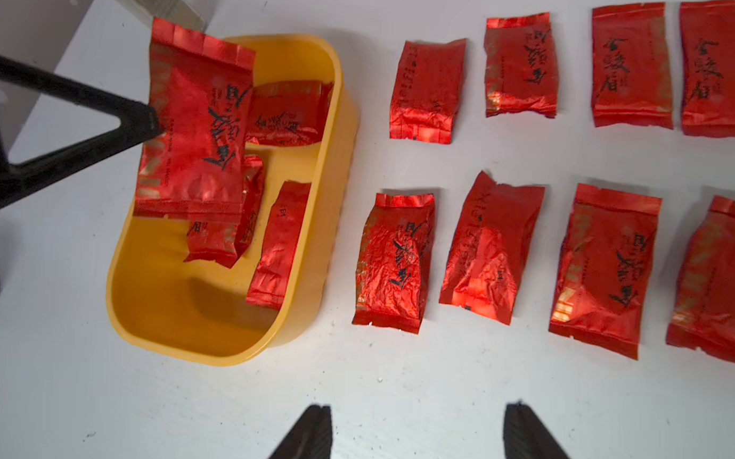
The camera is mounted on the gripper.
closer to camera: the surface at (367, 167) or the surface at (154, 203)? -> Between the surface at (367, 167) and the surface at (154, 203), the one that comes first in depth is the surface at (154, 203).
distance camera the surface at (108, 241)
Answer in millimetres. -> The distance between the camera and the surface at (108, 241) comes out to 410 mm.
How far is it from the surface at (154, 203) over to the surface at (623, 411)? Answer in millimetres. -> The actual distance between the surface at (154, 203) and the surface at (623, 411) is close to 304 mm.
Tell me the distance between the camera and the surface at (688, 15). Answer in millimetres. -> The surface at (688, 15) sits 243 mm from the camera.
The surface at (623, 411) is less than 470 mm from camera, true? -> yes
Could you work out the distance between the surface at (688, 15) and the surface at (479, 415)? Answer in millimetres. -> The surface at (688, 15) and the surface at (479, 415) sit about 325 mm from each other.
